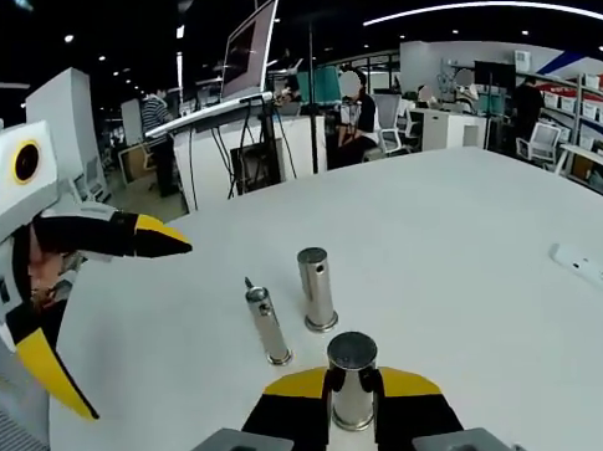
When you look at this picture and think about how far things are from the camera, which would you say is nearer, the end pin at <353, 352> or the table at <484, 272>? the end pin
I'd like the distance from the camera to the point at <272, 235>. ~33 cm
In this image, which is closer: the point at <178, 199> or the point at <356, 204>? the point at <356, 204>
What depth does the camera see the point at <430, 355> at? ~15 cm
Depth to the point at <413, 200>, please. ~39 cm
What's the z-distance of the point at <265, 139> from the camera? ~73 cm
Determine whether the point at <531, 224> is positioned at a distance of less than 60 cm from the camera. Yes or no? yes
